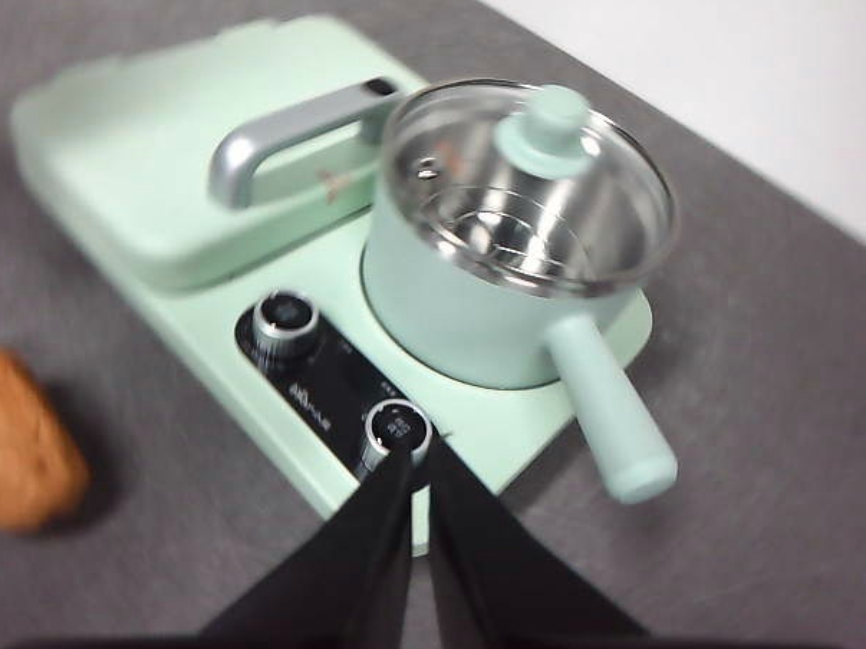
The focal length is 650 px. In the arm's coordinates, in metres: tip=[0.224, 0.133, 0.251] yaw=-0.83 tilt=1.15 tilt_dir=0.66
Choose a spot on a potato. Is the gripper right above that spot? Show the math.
Potato: pixel (9, 440)
Spot straight below the gripper: below the picture
Error right in the picture ≈ -0.152 m
Error up in the picture ≈ 0.096 m
Picture right, in the arm's axes = (cos(yaw), sin(yaw)) = (cos(-0.83), sin(-0.83)) = (0.675, -0.738)
Picture up, in the arm's axes = (-sin(yaw), cos(yaw)) = (0.738, 0.675)
Move = error right × picture right + error up × picture up = -0.152 × (0.675, -0.738) + 0.096 × (0.738, 0.675) = (-0.032, 0.177) m
Target = tip + move = (0.224, 0.133) + (-0.032, 0.177) = (0.192, 0.310) m
Distance to move = √((-0.032)² + 0.177²) = 0.180 m
Lined up (within 0.02 m)? 0.180 ≥ 0.02, so no
